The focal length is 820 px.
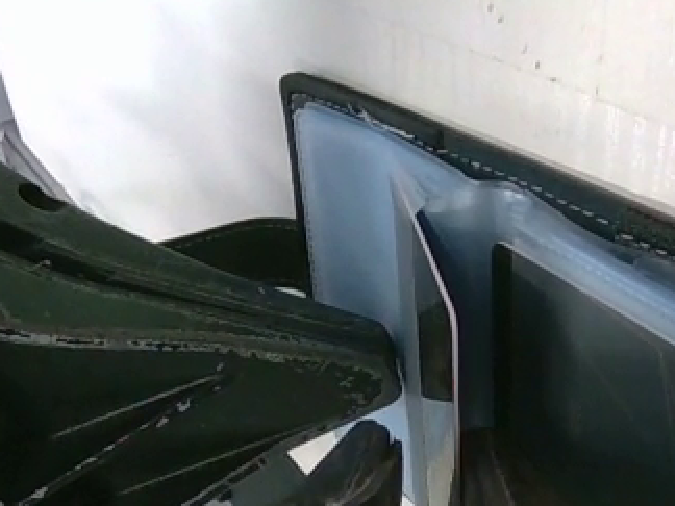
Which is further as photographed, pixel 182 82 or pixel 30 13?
pixel 30 13

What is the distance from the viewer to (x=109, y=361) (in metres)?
0.161

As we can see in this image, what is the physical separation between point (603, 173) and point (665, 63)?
0.020 m

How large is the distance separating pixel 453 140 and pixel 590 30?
0.121 ft

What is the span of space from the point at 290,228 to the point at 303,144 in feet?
0.099

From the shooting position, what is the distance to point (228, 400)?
0.557 feet

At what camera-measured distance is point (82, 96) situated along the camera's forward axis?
0.393 meters

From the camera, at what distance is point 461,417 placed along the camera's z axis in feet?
0.474

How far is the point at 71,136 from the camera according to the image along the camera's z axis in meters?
0.441

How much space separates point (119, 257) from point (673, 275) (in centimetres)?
10.9

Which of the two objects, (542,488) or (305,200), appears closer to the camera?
(542,488)

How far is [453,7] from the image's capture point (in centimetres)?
13.6

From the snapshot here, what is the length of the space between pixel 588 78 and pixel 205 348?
8.8 centimetres

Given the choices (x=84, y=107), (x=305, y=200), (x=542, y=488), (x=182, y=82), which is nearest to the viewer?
(x=542, y=488)

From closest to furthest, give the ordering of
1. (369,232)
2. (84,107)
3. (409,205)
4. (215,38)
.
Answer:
(409,205)
(369,232)
(215,38)
(84,107)

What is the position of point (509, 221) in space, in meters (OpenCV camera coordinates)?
(0.027, -0.005, 0.128)

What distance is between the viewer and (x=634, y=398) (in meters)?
0.108

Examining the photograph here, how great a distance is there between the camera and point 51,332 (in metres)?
0.148

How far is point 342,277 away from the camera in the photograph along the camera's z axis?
18.9 centimetres

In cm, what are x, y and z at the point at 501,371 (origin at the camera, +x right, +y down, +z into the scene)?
(2.8, 2.0, 13.6)

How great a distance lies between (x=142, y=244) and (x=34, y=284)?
0.027 metres

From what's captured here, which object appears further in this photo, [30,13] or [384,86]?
[30,13]

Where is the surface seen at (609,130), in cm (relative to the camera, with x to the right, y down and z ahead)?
(3.8, -1.7, 11.3)
